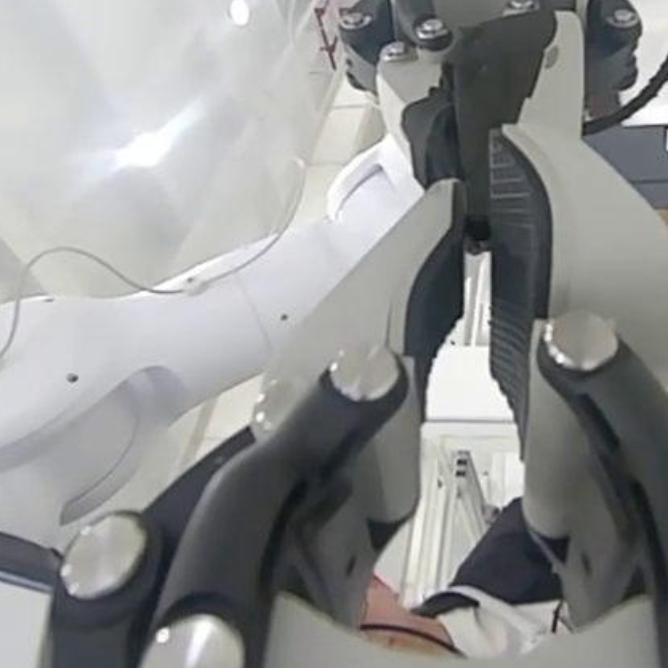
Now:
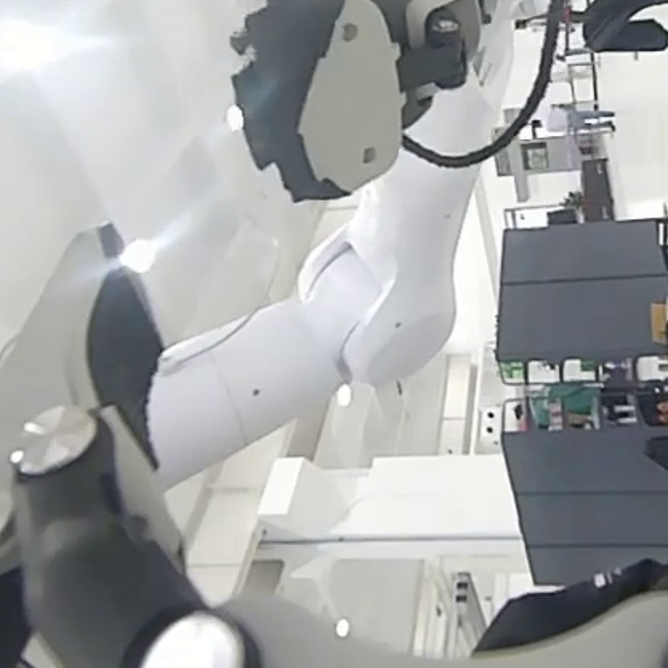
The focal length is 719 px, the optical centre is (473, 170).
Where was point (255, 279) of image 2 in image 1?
[262, 175]
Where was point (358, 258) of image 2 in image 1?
[388, 181]
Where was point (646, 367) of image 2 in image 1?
hidden
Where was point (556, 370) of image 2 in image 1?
hidden
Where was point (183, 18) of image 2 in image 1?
out of view
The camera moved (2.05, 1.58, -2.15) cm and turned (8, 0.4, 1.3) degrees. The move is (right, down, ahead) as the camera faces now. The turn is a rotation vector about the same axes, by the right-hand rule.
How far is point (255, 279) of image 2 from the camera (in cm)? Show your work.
Match in image 1: (262, 175)
Lens distortion: small
Corrected for the turn = (262, 175) rotated by (-8, -0.4, -1.3) degrees = (255, 281)
Parallax in y = 281 - 279 = 2 px, too small to triangulate
Estimated depth ≈ 657.5 cm
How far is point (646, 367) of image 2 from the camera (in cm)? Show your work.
Match in image 1: hidden, so can't triangulate
Estimated depth ≈ 515.4 cm
